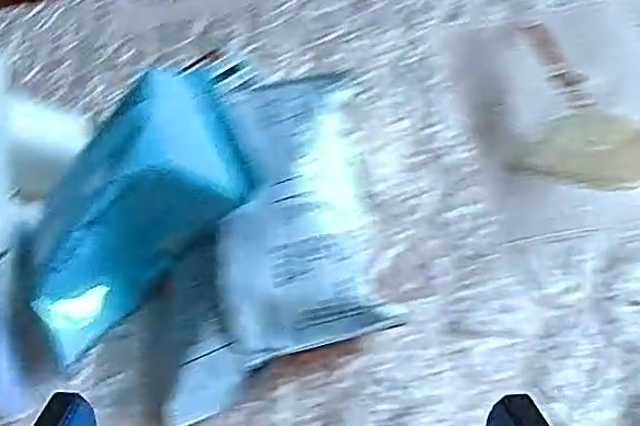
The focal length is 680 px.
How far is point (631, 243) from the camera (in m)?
0.22
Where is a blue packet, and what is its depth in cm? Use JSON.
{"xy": [161, 170], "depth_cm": 22.0}
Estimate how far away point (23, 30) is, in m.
0.43
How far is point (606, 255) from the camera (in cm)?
21.8
